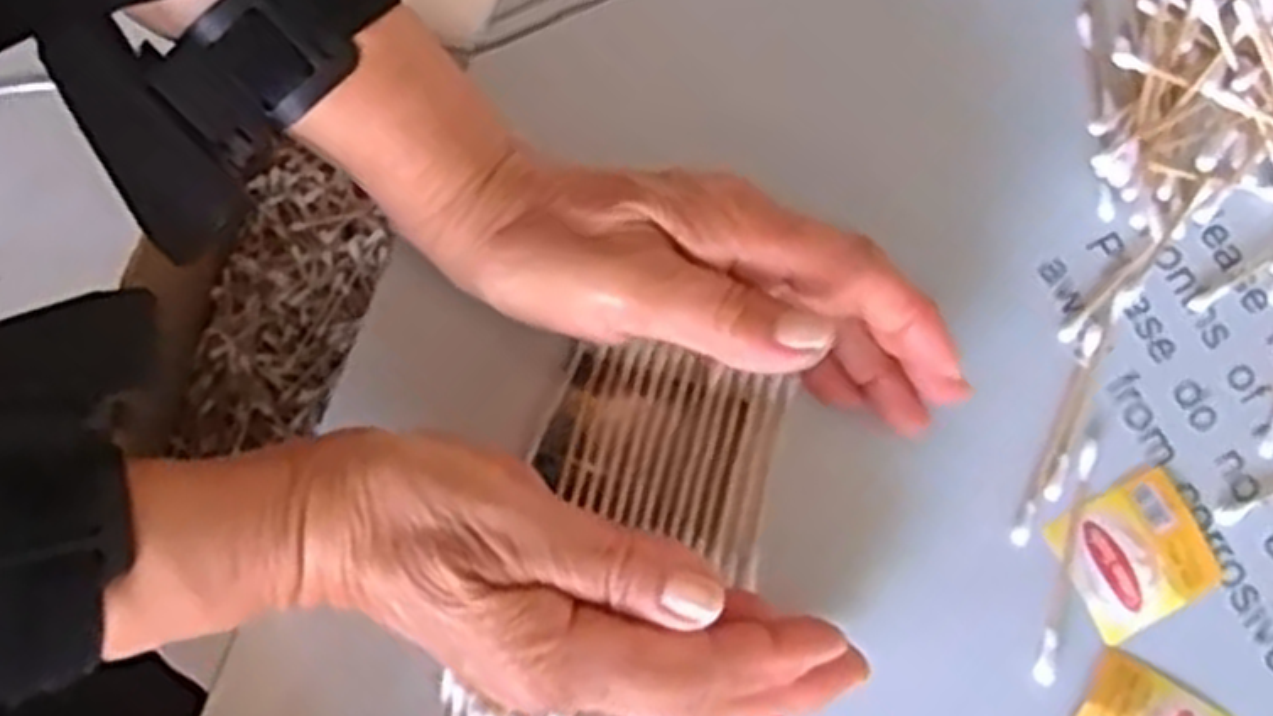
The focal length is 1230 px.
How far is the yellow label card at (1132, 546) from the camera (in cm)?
37.9
